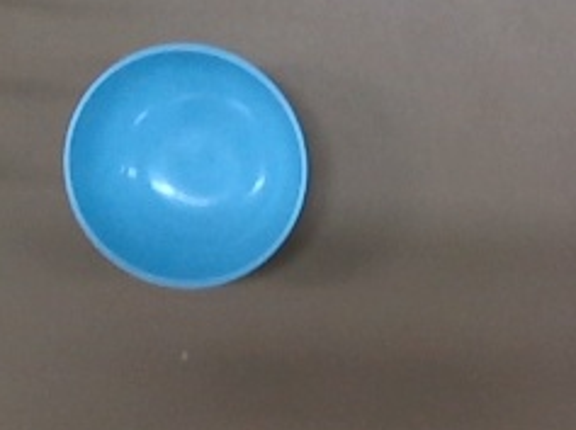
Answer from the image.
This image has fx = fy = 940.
> Before the grasp: does the blue bowl fit within a 9.5 centimetres grip aperture? Format: JSON
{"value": false}
